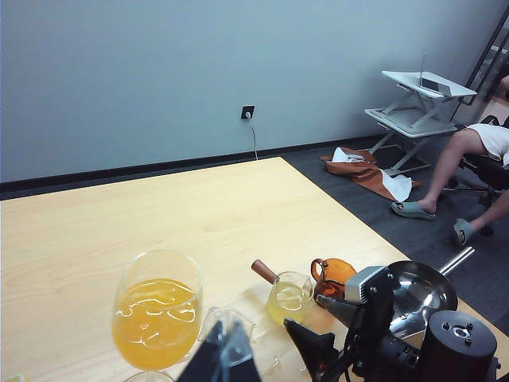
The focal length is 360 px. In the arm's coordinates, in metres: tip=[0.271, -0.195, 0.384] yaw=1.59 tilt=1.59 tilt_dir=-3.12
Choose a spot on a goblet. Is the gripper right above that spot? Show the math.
Goblet: at (157, 317)
Where the gripper would land: below the image
Offset right in the image ≈ -0.050 m
Offset up in the image ≈ 0.142 m
Image right, in the arm's axes = (cos(yaw), sin(yaw)) = (cos(1.59), sin(1.59)) = (-0.019, 1.000)
Image up, in the arm's axes = (-sin(yaw), cos(yaw)) = (-1.000, -0.019)
Move = offset right × image right + offset up × image up = -0.050 × (-0.019, 1.000) + 0.142 × (-1.000, -0.019) = (-0.141, -0.053) m
New position = tip + move = (0.271, -0.195) + (-0.141, -0.053) = (0.130, -0.248) m
Length of the move = √((-0.141)² + (-0.053)²) = 0.151 m
Lined up (within 0.02 m)? 0.151 ≥ 0.02, so no
